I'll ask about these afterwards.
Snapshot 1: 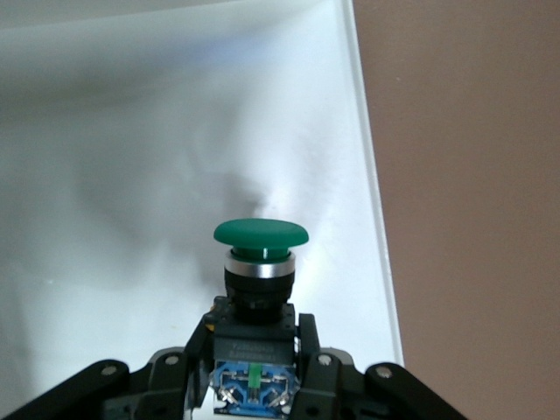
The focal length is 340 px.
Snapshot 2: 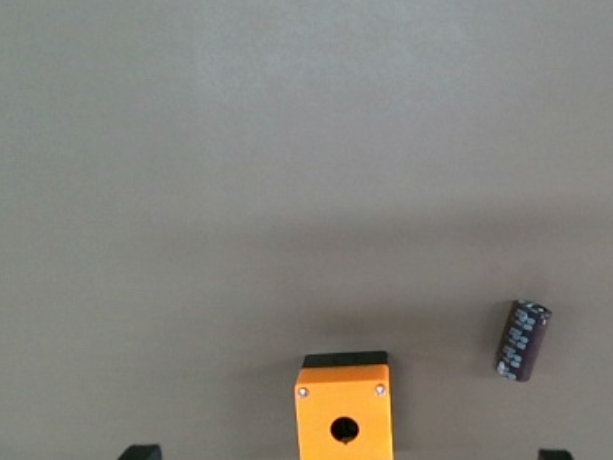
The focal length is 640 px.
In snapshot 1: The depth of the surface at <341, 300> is 24.6 cm.
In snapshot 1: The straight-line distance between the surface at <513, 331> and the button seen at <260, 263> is 24.0 cm.
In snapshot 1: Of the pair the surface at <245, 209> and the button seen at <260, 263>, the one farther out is the surface at <245, 209>.
